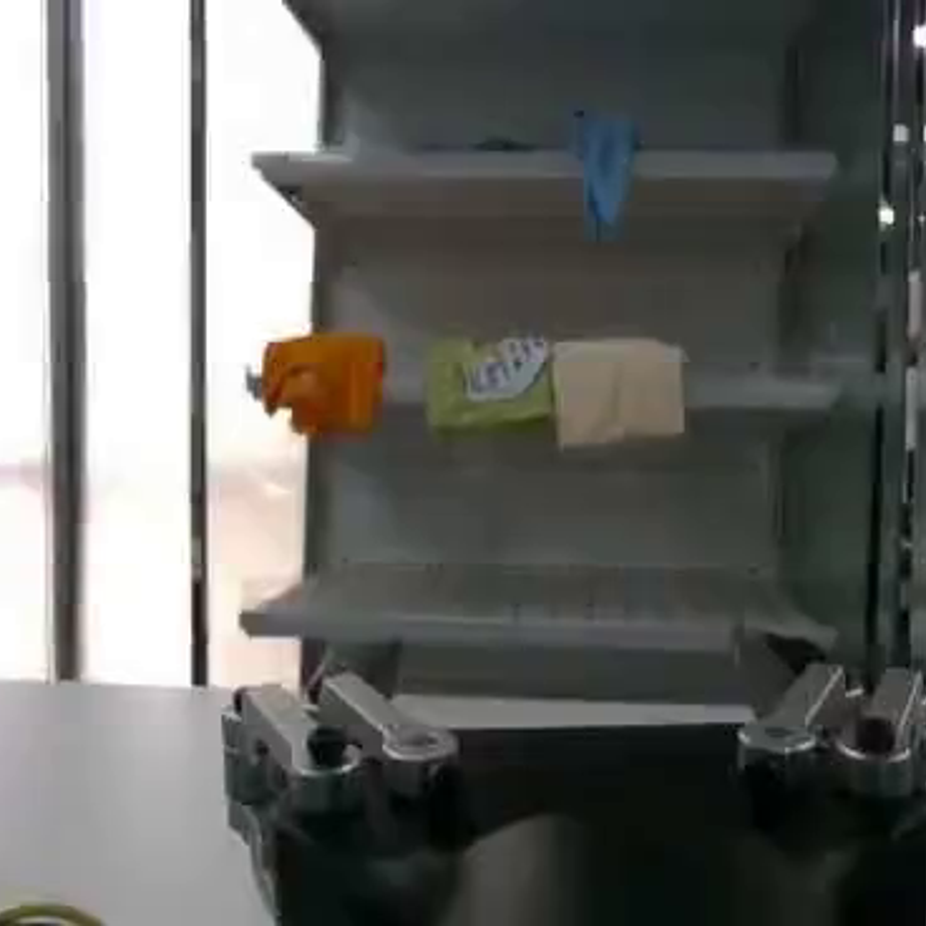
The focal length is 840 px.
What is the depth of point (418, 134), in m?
1.654
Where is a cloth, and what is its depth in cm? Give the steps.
Position in the image: (620, 378)
Endpoints: (554, 393), (683, 393)
Size in the image = 683 - 554 = 129 px
True size ≈ 18.8 cm
Distance = focal length · true size / size in the image = 840 · 18.8 / 129 = 122.4 cm
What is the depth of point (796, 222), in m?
1.459
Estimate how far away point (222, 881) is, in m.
0.420
